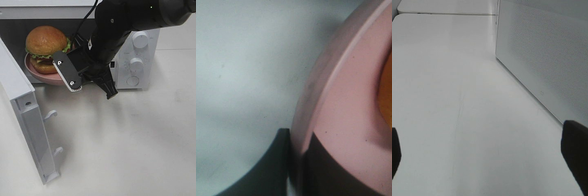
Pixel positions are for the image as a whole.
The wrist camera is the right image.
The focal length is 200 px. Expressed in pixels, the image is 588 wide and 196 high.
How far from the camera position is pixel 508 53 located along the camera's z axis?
1.560ft

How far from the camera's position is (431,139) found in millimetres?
397

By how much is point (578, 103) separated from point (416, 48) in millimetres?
443

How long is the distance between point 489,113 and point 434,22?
15.41 inches

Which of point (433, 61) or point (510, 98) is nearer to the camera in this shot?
point (510, 98)

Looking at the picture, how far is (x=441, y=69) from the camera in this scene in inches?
20.29

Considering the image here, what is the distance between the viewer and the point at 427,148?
0.386 metres

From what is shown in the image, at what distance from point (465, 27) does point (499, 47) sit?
0.649 feet

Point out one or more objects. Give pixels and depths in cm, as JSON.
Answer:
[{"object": "perforated white panel", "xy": [556, 61], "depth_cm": 35.6}]

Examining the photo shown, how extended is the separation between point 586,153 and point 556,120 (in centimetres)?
34.7

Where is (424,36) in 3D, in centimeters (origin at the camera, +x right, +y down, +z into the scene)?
(-20.0, -18.6, 59.9)

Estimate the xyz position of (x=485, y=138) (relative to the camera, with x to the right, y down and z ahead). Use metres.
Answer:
(-0.009, 0.080, 0.403)

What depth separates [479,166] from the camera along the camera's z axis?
1.211 ft

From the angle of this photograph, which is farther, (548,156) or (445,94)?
(445,94)

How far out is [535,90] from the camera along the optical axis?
1.468ft

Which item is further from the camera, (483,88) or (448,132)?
(483,88)

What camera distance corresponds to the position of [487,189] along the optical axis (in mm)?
346

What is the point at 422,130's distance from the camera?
40.8cm
